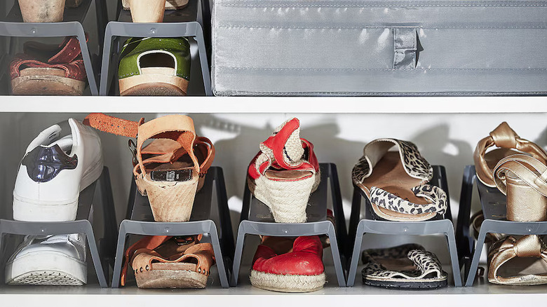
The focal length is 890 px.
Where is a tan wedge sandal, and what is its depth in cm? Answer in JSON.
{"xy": [163, 161], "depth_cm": 121.8}
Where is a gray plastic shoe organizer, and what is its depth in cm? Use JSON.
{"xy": [313, 226], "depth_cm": 115.8}
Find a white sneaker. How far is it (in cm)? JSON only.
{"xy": [57, 172], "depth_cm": 113.6}
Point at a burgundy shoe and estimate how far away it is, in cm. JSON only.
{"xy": [49, 69], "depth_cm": 114.6}
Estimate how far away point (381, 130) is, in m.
1.373
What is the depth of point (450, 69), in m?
1.125
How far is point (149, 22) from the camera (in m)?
1.129
